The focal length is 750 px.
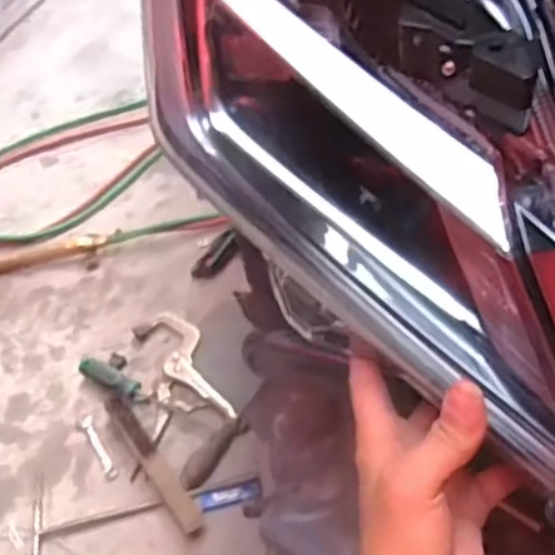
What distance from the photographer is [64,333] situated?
124.9 cm

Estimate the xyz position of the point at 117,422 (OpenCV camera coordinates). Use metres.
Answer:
(-0.219, 0.200, 1.085)

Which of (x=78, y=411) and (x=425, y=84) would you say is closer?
(x=425, y=84)

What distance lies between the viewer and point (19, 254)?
1.378 metres

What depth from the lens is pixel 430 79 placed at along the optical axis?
37.3 centimetres

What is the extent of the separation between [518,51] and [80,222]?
116.8 cm

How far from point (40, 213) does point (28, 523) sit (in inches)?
24.08

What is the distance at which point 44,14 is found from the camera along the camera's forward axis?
1919mm

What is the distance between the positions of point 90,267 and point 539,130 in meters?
1.073

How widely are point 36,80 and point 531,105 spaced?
62.74 inches

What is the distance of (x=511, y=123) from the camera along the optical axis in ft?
1.142

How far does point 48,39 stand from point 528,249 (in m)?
1.731

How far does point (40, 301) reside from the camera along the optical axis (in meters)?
1.298

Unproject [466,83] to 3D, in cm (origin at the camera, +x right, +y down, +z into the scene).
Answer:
(9.3, -9.6, 36.0)

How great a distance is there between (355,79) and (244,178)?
0.094 metres

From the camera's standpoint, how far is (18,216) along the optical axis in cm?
144.0

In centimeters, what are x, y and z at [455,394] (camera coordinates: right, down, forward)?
(8.6, 5.6, 35.9)

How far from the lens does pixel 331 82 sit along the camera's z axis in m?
0.411

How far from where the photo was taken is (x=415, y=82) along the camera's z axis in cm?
38.4
